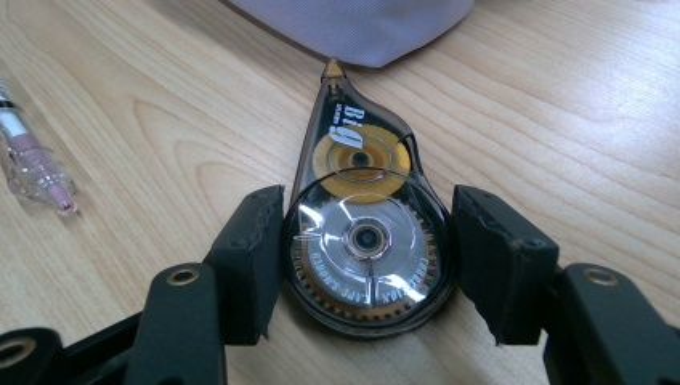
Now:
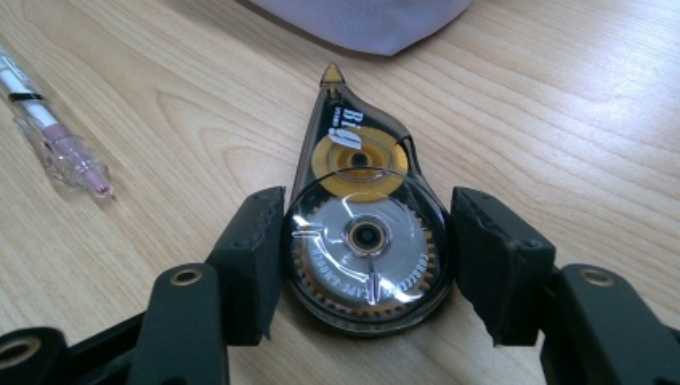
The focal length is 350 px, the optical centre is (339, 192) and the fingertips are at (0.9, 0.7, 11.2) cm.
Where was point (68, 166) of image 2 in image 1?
[30, 179]
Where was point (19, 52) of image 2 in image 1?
out of view
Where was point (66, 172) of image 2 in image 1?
[28, 186]
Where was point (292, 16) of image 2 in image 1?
[277, 24]
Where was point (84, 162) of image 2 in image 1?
[48, 177]
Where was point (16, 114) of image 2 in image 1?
out of view
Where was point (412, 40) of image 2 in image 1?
[404, 52]
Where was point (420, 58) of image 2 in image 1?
[412, 70]
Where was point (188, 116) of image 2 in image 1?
[164, 127]
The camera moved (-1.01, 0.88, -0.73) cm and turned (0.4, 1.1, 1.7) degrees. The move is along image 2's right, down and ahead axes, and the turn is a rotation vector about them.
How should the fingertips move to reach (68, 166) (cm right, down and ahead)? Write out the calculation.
Same point in image 1: (30, 179)
Lens distortion: small
Without the rotation = (30, 179) rotated by (-0.4, -1.1, -1.7) degrees = (18, 191)
Disparity in x = 18 − 68 = -50 px
Pixels from centre = 18 − 339 = -321 px
Depth = (focal length × move right − pixels from centre × move ahead) / disparity = (350 × (-1.01) − (-321) × (-0.73)) / (-50) = (-353.5 − 234.33) / (-50) = -587.83 / (-50) = 11.8 cm
Right of the camera ≈ -9.3 cm
Down from the camera ≈ -0.9 cm
Offset = (right, down, depth) − fingertips = (-9.3, -0.9, 11.8) − (0.9, 0.7, 11.2) = (-10.2, -1.6, 0.6) cm
Between the fingers? no
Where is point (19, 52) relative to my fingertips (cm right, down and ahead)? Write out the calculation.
Same point in image 1: out of view, so can't triangulate
Estimated depth ≈ 16.4 cm
Right of the camera = (x − centre x) × depth / focal length = (19 − 339) × 16.4 / 350 = -15.0 cm
Down from the camera = (y − centre y) × depth / focal length = (52 − 192) × 16.4 / 350 = -6.6 cm
Offset = (right, down, depth) − fingertips = (-15.0, -6.6, 16.4) − (0.9, 0.7, 11.2) = (-15.9, -7.3, 5.2) cm
Between the fingers? no
